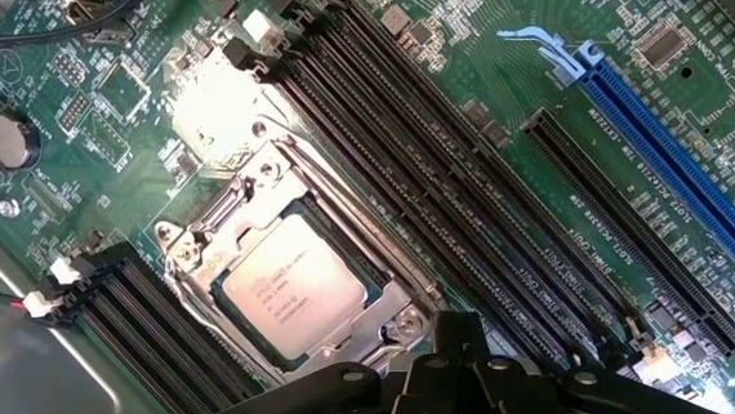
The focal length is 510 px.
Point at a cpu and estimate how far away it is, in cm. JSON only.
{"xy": [294, 285], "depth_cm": 17.2}
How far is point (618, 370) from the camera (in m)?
0.143
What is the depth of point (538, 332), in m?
0.162
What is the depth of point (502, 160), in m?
0.156
